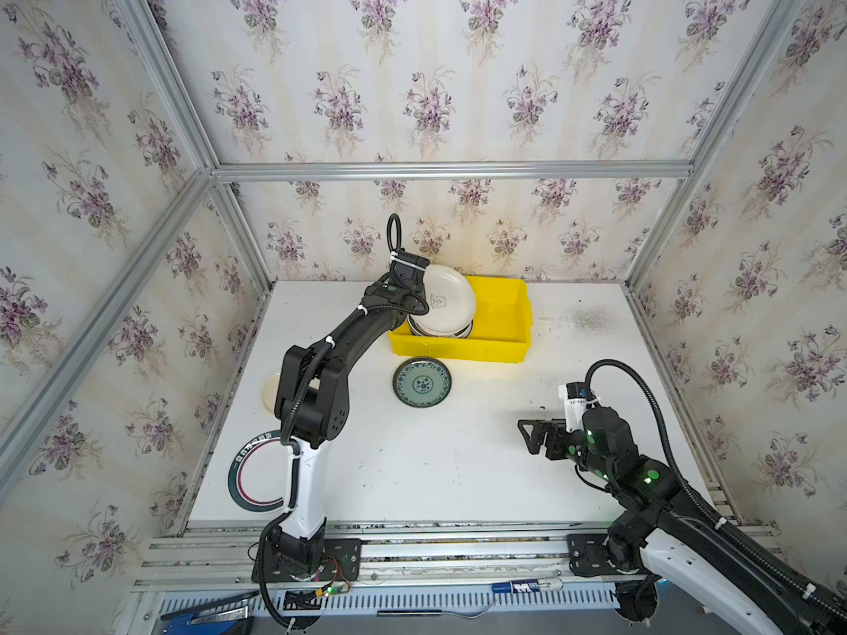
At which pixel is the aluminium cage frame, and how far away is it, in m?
(214, 175), 0.943 m
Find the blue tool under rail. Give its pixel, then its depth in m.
(194, 621), 0.661 m
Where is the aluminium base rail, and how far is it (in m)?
(412, 567), 0.738 m
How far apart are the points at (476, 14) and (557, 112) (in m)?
0.278
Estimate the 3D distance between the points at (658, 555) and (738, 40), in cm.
100.2
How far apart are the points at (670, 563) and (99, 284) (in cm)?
104.4
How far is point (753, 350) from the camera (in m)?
0.847
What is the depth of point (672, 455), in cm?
55.1
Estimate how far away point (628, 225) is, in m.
1.148
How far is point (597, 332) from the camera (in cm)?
112.2
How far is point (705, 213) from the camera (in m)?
0.982
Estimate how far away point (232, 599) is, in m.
0.678
